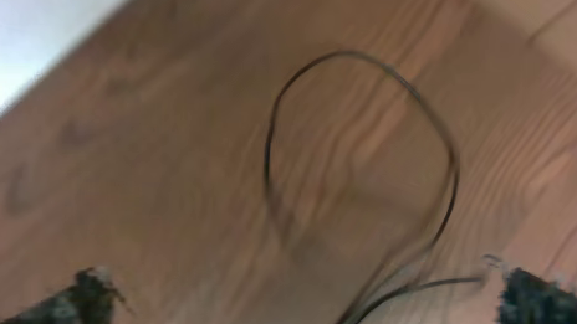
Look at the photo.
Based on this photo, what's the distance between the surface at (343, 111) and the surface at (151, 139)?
226 millimeters
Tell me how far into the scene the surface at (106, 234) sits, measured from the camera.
441 millimeters
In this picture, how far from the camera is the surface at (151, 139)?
467 millimeters
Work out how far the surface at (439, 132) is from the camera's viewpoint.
471 millimeters
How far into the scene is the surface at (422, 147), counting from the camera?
467 millimeters
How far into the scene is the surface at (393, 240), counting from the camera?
441 millimeters
